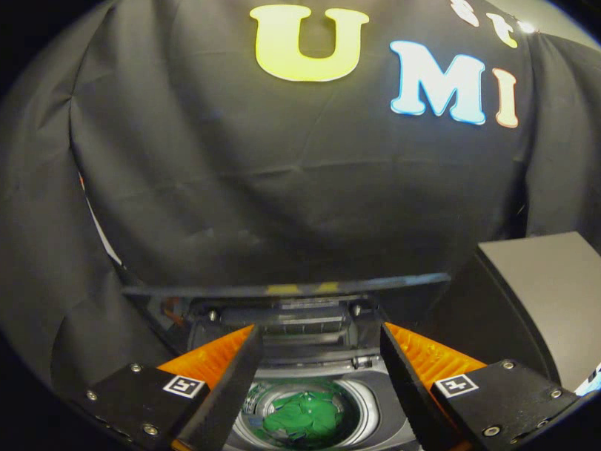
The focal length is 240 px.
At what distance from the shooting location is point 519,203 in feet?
2.592

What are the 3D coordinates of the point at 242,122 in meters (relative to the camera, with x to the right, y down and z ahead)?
(-0.147, -0.288, 0.534)

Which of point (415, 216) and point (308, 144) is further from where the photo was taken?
point (415, 216)

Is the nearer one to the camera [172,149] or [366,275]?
[172,149]

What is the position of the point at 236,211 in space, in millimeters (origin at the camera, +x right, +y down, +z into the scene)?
(-178, -46, 653)

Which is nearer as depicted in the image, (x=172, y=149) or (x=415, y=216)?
(x=172, y=149)

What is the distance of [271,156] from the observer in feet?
1.980

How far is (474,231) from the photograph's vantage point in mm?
882

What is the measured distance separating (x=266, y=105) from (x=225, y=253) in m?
0.485

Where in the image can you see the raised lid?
[291,290]

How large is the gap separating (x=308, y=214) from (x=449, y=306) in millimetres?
490

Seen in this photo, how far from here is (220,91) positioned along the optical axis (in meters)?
0.471

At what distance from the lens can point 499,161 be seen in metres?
0.691

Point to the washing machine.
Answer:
(365, 390)

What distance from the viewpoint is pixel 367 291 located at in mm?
225

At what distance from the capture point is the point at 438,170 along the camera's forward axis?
2.312 feet

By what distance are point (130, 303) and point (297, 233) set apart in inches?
22.68

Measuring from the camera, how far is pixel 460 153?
2.201ft

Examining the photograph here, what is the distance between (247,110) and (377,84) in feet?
1.196
